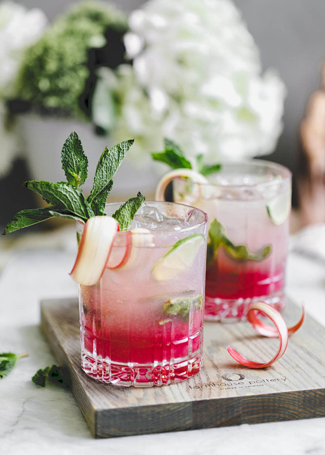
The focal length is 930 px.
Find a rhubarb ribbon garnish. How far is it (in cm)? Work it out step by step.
Position in the image: (267, 332)
Edge pixels: (243, 364), (303, 306)
Size in the image = √((303 - 243)² + (364 - 306)²) = 83 px
Real size ≈ 5.7 cm
Distance from the camera = focal length · real size / size in the image = 930 · 5.7 / 83 = 63.9 cm
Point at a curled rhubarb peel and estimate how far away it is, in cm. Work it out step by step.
Position in the image: (94, 249)
Edge pixels: (81, 284), (106, 216)
Size in the image = √((106 - 81)² + (284 - 216)²) = 72 px
Real size ≈ 4.3 cm
Distance from the camera = focal length · real size / size in the image = 930 · 4.3 / 72 = 55.5 cm
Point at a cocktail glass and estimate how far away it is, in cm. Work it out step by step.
Position in the image: (148, 300)
Edge pixels: (126, 384), (173, 203)
Size in the image = √((173 - 126)² + (384 - 203)²) = 187 px
Real size ≈ 11.7 cm
Distance from the camera = focal length · real size / size in the image = 930 · 11.7 / 187 = 58.2 cm
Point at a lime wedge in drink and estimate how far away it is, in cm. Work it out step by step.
Position in the image: (178, 258)
Edge pixels: (154, 278), (203, 235)
Size in the image = √((203 - 154)² + (278 - 235)²) = 65 px
Real size ≈ 4.0 cm
Distance from the camera = focal length · real size / size in the image = 930 · 4.0 / 65 = 57.2 cm
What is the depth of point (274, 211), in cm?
69.7
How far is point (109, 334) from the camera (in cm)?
58.8
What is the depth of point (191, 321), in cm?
59.6
